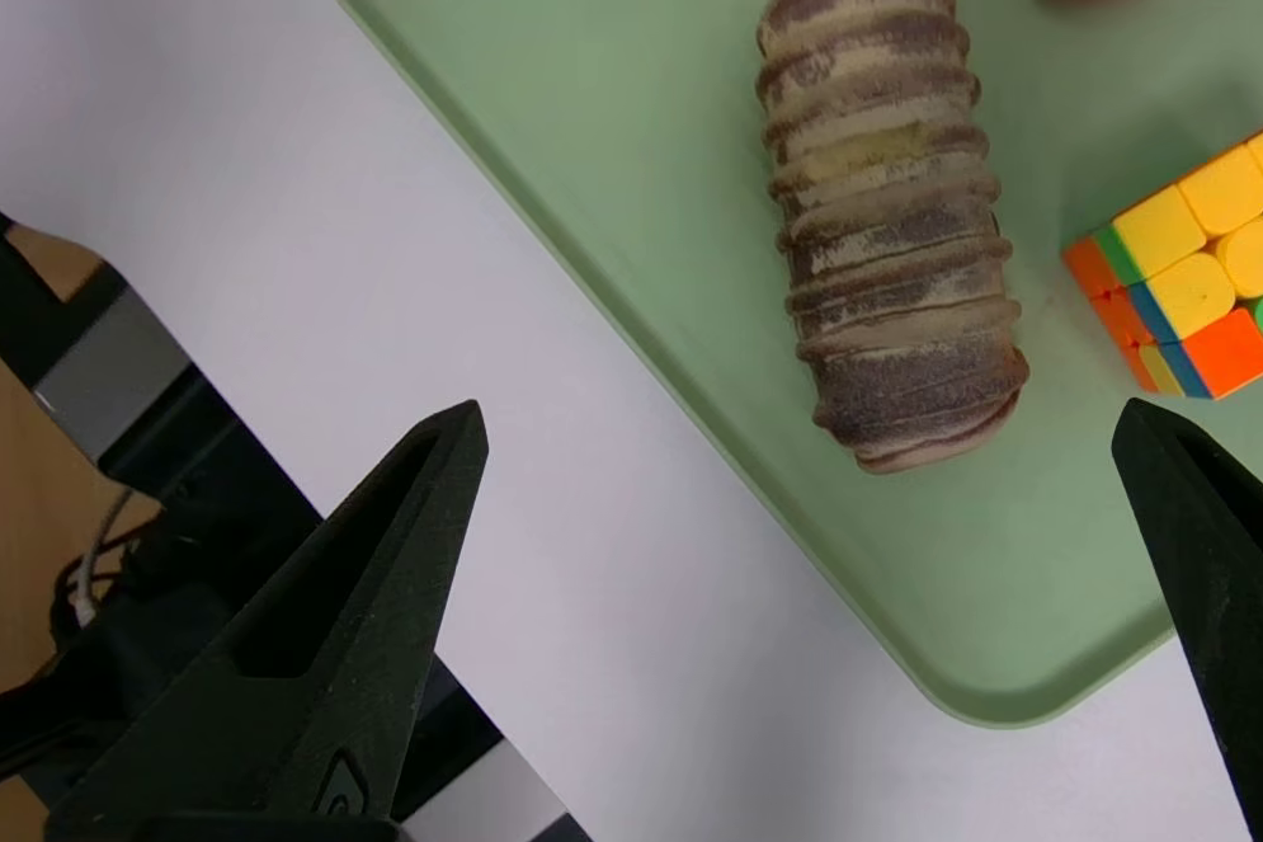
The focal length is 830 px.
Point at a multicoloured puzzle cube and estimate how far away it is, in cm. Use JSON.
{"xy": [1230, 274], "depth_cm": 21.1}
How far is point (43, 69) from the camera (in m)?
0.319
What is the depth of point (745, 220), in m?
0.282
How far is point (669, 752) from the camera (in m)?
0.312
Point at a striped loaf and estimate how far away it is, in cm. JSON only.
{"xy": [891, 243], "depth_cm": 23.5}
